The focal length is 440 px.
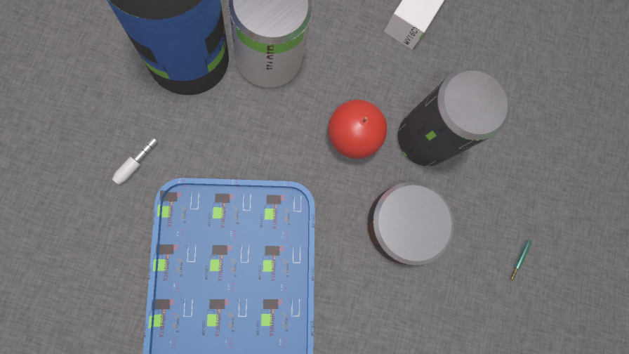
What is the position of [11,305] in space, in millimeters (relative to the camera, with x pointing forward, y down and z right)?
(416, 123, -289)

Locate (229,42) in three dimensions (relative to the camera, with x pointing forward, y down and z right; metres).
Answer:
(0.490, -0.151, -0.096)

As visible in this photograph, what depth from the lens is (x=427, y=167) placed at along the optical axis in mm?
493

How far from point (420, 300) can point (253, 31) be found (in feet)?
1.044

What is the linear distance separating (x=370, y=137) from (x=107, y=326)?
1.037ft

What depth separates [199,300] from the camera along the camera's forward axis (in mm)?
435

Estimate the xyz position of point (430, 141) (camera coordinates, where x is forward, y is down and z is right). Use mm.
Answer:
(419, -34, 112)

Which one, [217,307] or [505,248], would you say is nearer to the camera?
[217,307]

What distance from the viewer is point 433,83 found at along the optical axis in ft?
1.681

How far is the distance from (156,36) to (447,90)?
0.245m

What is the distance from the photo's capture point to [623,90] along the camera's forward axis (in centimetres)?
54.3

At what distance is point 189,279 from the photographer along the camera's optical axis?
0.437 meters

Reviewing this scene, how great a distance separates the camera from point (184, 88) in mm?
456

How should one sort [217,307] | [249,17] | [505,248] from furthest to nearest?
[505,248] → [217,307] → [249,17]

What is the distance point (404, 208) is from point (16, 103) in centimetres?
41.2

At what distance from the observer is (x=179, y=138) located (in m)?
0.464

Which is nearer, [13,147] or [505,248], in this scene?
[13,147]

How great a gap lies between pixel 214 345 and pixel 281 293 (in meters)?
0.081

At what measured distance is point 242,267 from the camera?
446 millimetres

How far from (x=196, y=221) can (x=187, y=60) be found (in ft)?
0.527

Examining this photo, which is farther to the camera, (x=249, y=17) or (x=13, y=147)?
(x=13, y=147)

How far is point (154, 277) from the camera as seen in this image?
0.424m

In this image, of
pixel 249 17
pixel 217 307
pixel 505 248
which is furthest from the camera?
pixel 505 248
